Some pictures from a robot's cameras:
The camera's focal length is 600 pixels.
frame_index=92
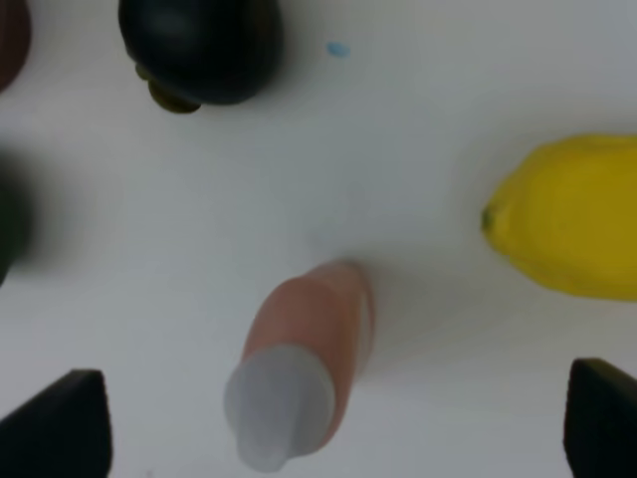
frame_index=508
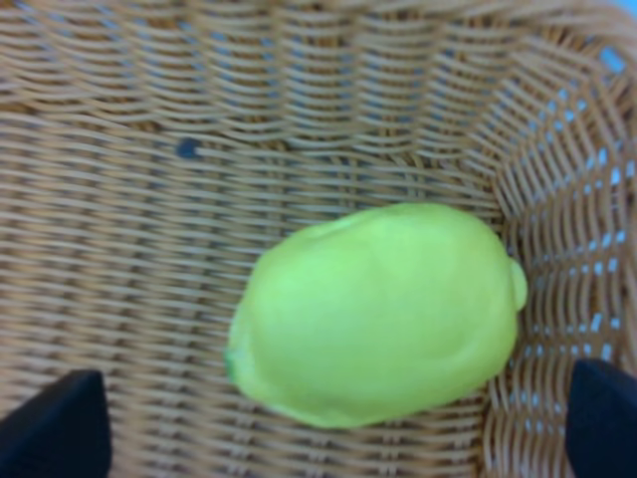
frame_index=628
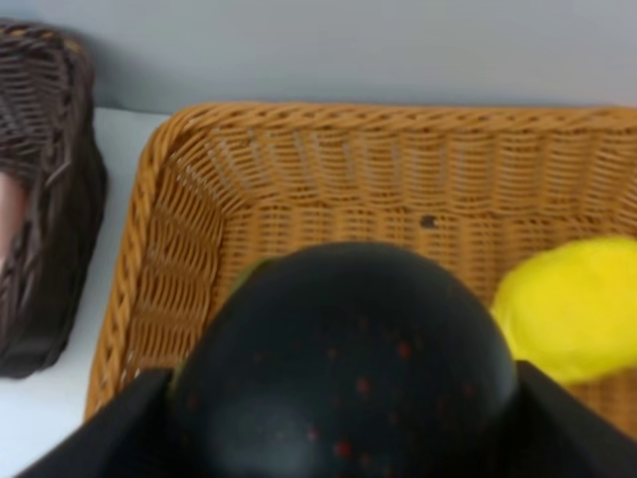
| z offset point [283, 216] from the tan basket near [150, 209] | 6.5cm. |
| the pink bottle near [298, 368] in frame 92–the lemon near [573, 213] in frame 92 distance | 11.1cm. |
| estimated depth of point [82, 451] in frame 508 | 10.7cm. |
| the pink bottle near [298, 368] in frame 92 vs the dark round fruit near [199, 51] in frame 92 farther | The dark round fruit. |
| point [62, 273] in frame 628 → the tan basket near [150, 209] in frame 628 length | 6.7cm. |
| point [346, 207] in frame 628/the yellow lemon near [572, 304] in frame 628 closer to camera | The yellow lemon near [572, 304] in frame 628. |
